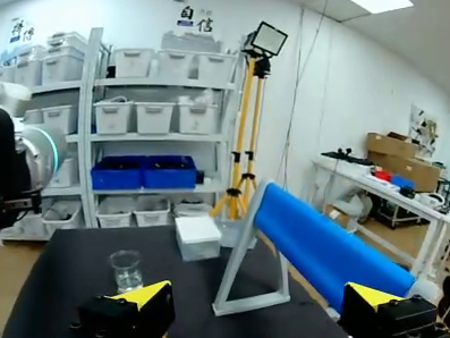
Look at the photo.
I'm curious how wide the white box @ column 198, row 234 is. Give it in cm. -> About 11.0 cm
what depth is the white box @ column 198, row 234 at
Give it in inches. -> About 23.5 in
